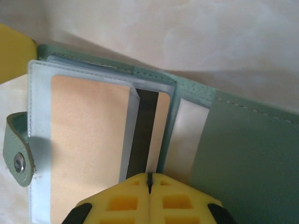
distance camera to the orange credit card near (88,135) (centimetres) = 9
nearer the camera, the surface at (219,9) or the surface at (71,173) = surface at (219,9)
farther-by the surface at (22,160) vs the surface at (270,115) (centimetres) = 3
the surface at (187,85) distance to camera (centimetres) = 8
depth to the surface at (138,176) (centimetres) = 9
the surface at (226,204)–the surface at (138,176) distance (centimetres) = 4
